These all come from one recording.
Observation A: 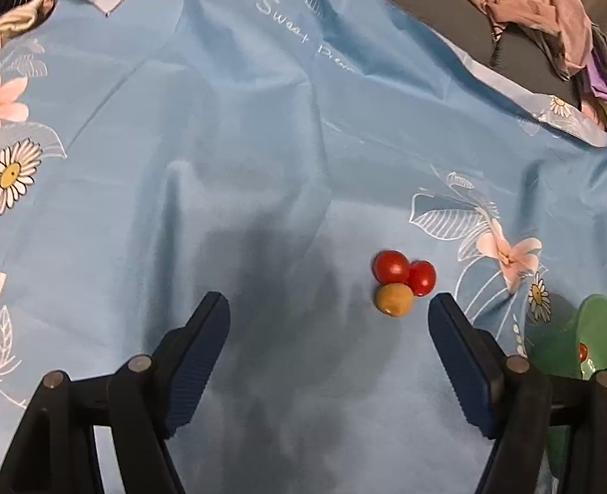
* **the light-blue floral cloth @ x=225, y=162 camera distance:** 0.236m
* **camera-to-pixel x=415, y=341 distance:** 0.240m
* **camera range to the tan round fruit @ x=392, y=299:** 0.231m
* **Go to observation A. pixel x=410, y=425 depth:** 0.202m
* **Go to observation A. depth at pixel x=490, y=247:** 0.279m
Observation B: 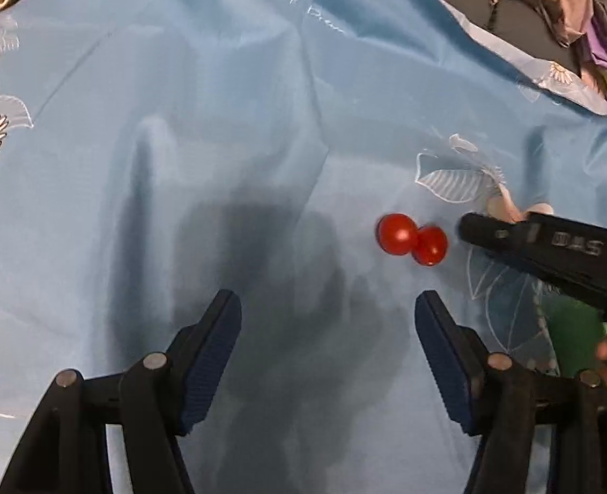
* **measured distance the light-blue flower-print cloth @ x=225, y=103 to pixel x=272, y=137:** 0.056m
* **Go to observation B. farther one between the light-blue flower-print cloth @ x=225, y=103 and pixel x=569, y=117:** pixel x=569, y=117
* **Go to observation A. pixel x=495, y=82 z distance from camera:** 0.432m
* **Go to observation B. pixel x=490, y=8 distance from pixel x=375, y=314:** 0.544m
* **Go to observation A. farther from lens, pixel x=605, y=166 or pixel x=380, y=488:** pixel x=605, y=166
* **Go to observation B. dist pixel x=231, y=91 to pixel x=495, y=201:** 0.240m
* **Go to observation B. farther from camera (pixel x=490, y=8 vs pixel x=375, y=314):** pixel x=490, y=8
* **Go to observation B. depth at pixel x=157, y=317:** 0.152m
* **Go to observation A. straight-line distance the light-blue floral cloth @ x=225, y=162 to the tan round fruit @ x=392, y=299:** 0.160m
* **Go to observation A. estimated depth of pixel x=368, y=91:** 0.411m
